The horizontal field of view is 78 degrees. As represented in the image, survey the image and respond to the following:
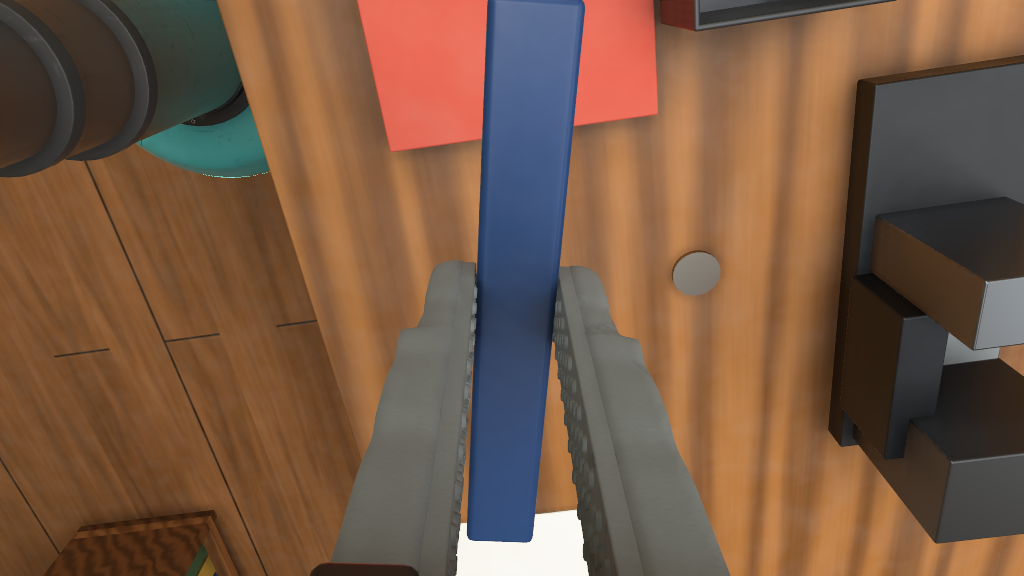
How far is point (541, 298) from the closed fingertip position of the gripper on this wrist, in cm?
1.4

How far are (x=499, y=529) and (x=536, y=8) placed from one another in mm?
141

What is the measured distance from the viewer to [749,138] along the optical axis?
0.49 meters

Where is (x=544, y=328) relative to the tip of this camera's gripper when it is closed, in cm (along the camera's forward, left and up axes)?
(-0.9, -0.7, -0.9)

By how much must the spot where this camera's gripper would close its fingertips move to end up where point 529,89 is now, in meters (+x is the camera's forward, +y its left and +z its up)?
(-0.033, -0.003, 0.043)

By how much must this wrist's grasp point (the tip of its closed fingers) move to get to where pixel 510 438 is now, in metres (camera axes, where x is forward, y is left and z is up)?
(0.006, 0.001, -0.040)

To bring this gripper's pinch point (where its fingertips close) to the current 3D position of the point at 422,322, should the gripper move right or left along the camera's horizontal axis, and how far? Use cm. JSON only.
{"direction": "left", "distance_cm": 1.9}

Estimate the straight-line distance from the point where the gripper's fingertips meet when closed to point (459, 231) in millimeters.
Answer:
362

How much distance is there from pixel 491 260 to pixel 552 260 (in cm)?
1.5

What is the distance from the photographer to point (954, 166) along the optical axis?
48.1cm

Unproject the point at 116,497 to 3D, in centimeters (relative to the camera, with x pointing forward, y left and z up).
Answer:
(162.5, 101.0, -53.5)

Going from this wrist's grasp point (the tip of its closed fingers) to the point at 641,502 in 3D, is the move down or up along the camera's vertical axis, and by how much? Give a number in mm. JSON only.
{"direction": "down", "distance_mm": 28}

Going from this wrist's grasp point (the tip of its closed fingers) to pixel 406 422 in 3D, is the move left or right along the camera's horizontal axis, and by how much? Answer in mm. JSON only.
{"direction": "left", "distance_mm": 17}

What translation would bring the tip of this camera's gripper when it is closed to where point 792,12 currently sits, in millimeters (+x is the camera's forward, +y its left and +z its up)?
(205, -164, 163)

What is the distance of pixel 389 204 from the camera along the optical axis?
51.3cm

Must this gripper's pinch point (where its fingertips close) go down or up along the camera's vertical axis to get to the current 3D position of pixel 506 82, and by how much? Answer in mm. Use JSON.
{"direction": "up", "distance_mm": 44}

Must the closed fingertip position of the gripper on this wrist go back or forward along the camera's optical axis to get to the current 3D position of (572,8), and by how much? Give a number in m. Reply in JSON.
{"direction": "back", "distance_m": 0.040}

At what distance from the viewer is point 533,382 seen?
0.545 feet

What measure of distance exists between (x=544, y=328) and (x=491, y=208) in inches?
1.34

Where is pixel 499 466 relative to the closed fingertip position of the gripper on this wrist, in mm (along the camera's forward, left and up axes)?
(10, 4, -49)
